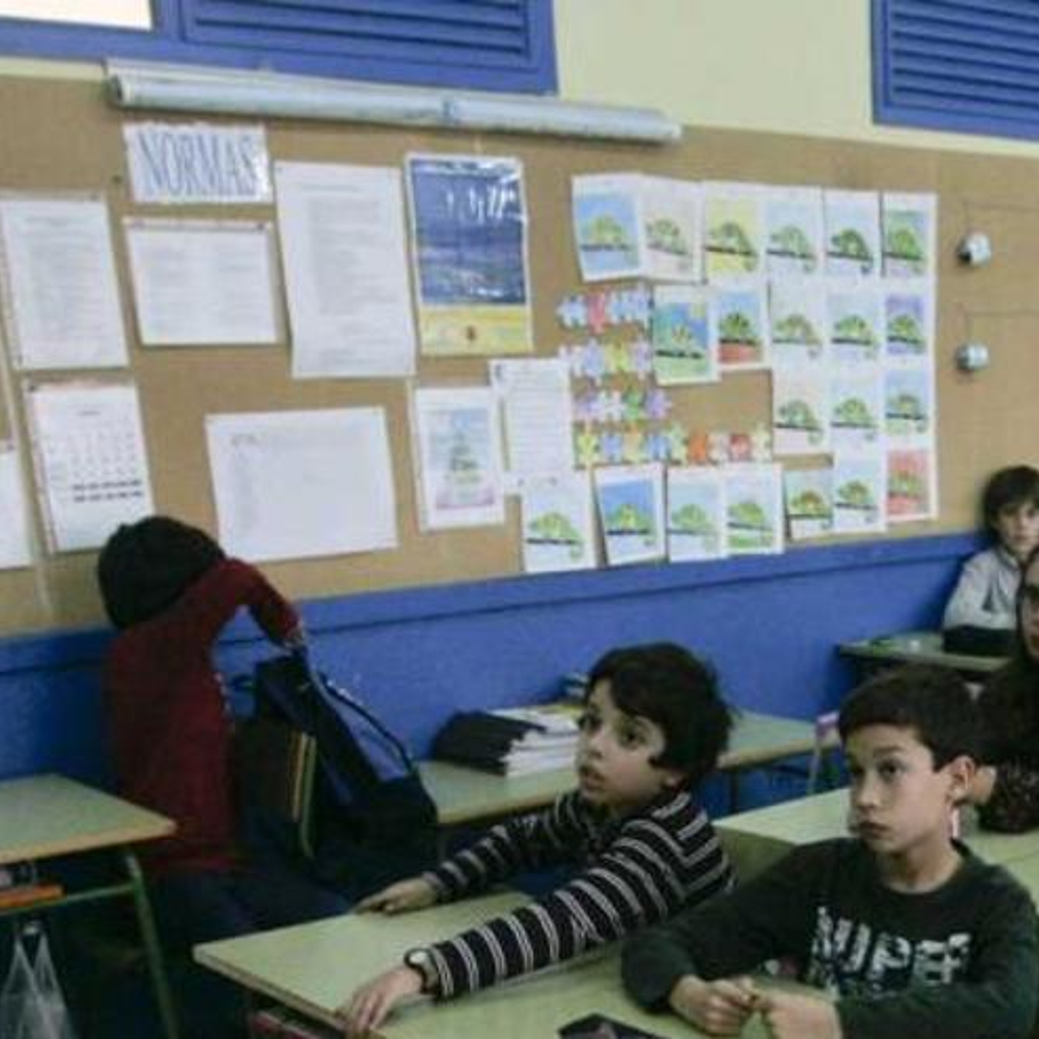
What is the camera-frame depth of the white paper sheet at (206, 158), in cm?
310.7
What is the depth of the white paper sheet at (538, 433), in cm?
365.6
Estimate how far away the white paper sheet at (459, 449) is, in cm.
353.7
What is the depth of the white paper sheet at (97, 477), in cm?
302.0
